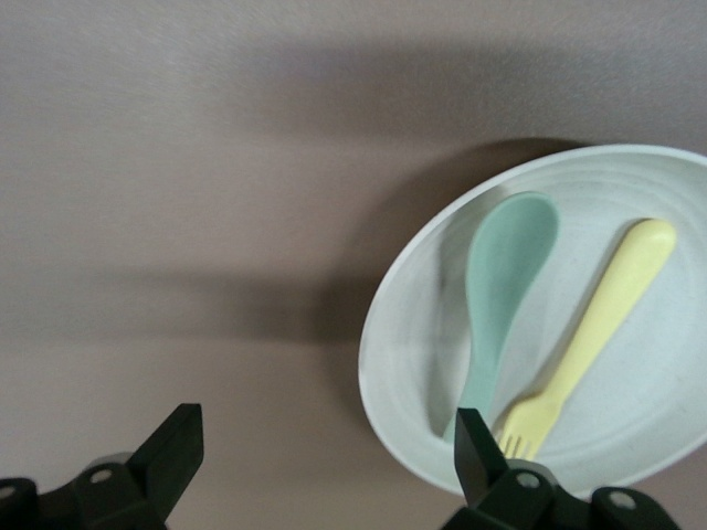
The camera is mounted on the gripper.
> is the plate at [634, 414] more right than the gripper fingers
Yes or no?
Yes.
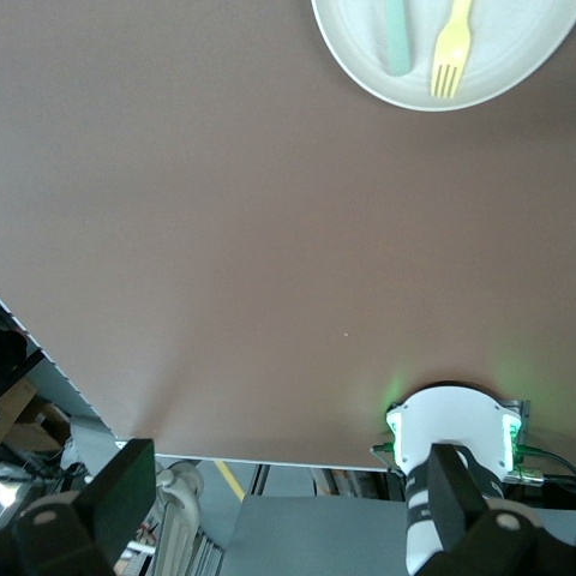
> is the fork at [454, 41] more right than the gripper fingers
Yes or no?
Yes.
